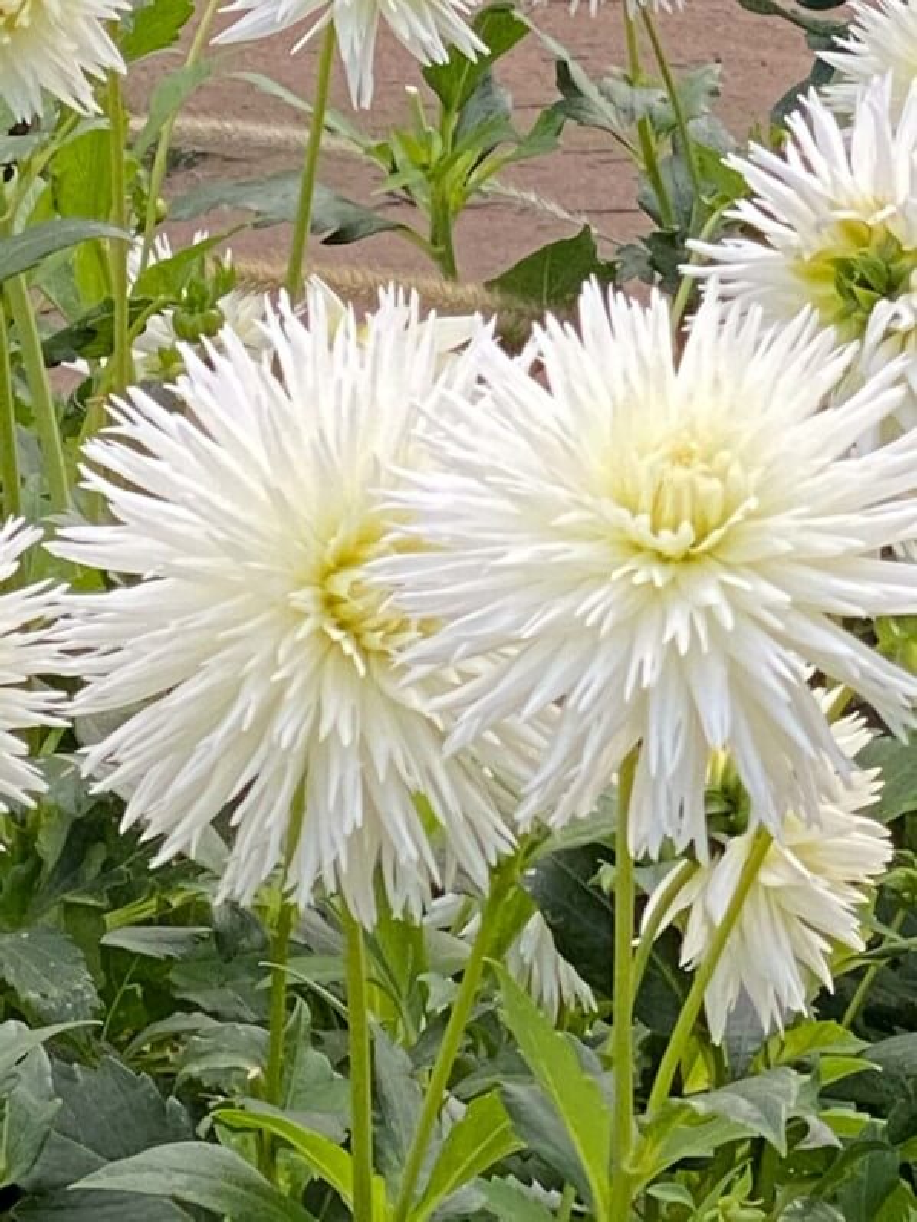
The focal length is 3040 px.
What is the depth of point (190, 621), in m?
0.70
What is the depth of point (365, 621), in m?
0.71
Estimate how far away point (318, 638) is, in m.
0.71
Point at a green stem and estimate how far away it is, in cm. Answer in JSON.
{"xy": [279, 978], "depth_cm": 90.9}
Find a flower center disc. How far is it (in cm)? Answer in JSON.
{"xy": [353, 601], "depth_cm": 70.7}
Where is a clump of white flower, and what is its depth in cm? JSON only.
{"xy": [276, 614], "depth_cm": 70.8}
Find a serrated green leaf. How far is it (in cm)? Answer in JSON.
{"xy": [563, 1083], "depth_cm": 78.6}
